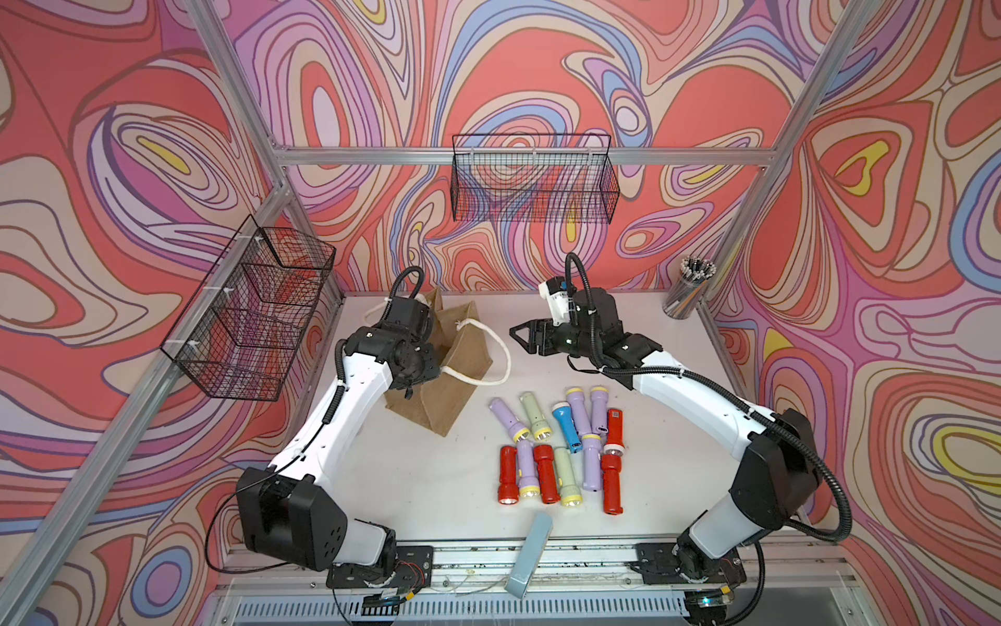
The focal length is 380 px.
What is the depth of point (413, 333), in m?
0.64
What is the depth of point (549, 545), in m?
0.78
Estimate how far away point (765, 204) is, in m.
0.97
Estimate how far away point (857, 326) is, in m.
0.71
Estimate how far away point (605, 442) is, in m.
0.88
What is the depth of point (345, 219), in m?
1.05
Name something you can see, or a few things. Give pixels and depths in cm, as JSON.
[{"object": "grey blue rectangular block", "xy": [523, 574], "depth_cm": 70.3}, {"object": "silver metal pen cup", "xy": [679, 303], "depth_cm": 112.1}]
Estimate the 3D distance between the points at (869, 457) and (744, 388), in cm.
37.4
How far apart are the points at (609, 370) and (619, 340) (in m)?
0.07
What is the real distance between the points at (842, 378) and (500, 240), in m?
0.85
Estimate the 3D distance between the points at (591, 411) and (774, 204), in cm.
68.6
